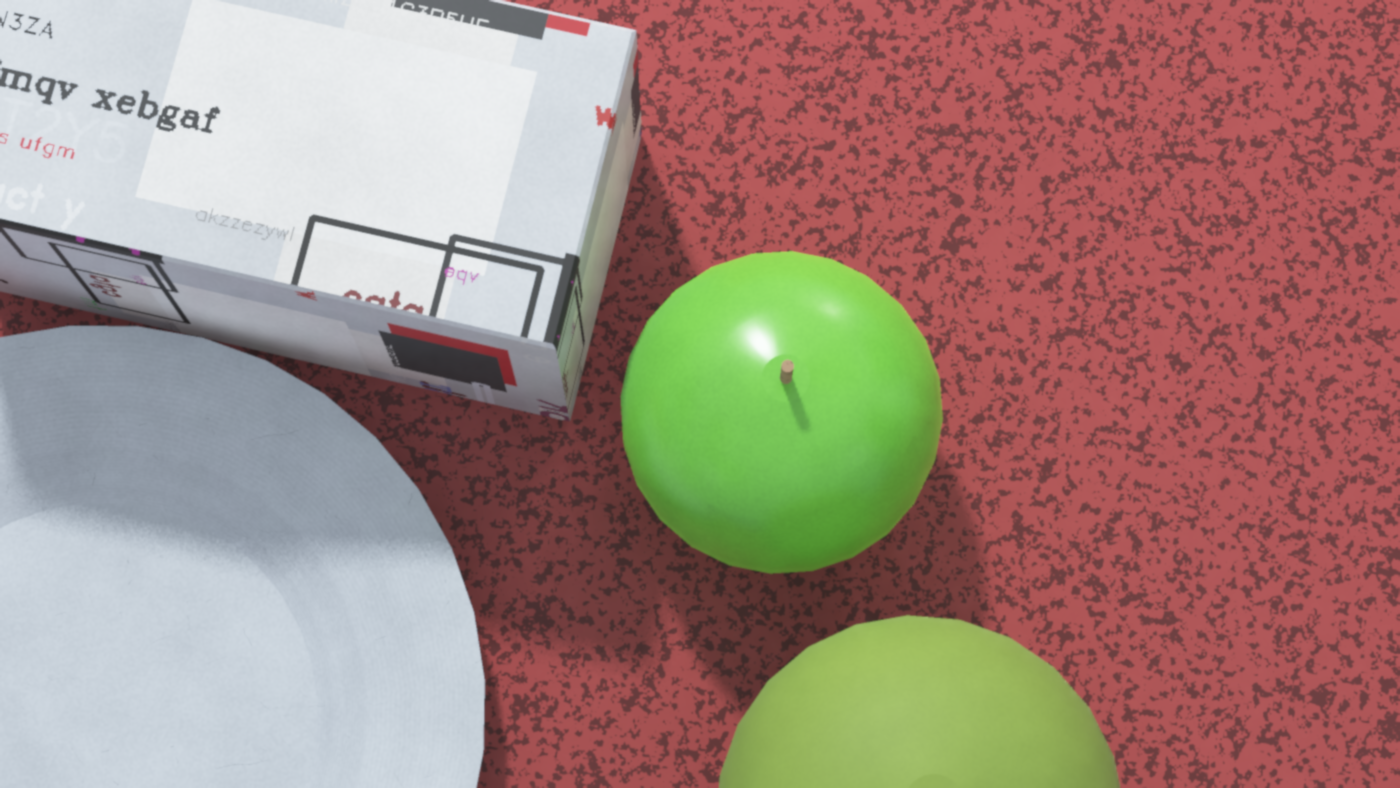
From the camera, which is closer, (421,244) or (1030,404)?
(421,244)

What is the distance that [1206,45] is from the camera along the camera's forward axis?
0.64 metres

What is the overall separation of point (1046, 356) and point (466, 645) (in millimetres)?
143

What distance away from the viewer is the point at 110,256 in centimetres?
56.4

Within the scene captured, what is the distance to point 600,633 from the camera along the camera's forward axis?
1.990 feet

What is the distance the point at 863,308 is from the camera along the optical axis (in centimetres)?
56.7

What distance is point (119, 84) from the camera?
0.56 meters

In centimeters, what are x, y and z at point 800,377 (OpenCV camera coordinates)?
(2.0, -0.3, 55.6)

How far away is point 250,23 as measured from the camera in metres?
0.57

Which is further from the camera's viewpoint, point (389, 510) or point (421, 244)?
point (389, 510)

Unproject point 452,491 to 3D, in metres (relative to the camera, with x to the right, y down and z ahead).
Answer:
(-0.054, 0.021, 0.614)

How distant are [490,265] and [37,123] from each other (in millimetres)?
96

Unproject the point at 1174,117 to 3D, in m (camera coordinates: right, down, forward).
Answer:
(0.107, -0.062, 0.634)

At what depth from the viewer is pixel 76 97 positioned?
56.3 cm

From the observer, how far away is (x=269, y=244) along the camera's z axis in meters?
0.56

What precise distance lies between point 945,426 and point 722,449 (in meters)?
0.08

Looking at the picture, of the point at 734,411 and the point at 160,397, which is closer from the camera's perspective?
the point at 734,411

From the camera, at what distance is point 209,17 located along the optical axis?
567 mm

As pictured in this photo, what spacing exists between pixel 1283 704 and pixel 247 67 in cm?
25.7

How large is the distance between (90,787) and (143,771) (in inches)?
0.46

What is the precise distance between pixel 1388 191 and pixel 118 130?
0.918ft
